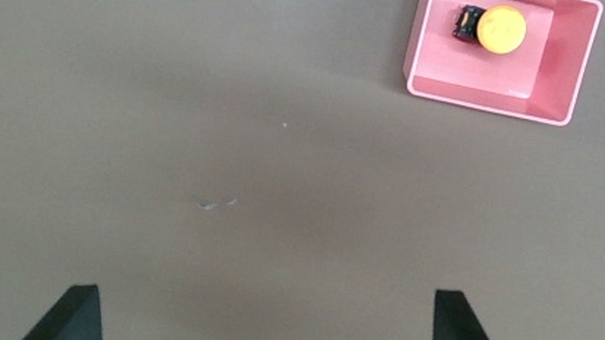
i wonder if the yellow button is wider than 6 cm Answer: No.
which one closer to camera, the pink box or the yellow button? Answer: Out of the pink box and the yellow button, closest to the camera is the yellow button.
